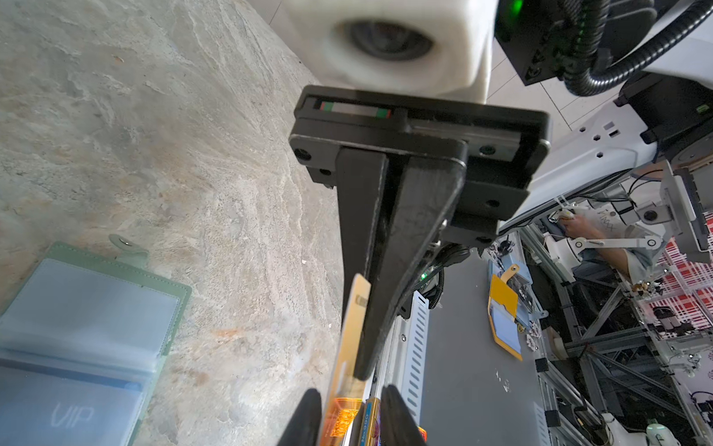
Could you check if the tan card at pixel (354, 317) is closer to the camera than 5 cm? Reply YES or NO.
NO.
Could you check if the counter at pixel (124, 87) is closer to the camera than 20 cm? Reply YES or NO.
NO.
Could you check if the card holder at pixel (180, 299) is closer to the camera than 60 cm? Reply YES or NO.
YES.
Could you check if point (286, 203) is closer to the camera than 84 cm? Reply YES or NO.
YES.
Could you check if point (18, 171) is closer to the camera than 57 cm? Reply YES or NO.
YES.
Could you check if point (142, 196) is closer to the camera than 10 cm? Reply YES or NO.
NO.
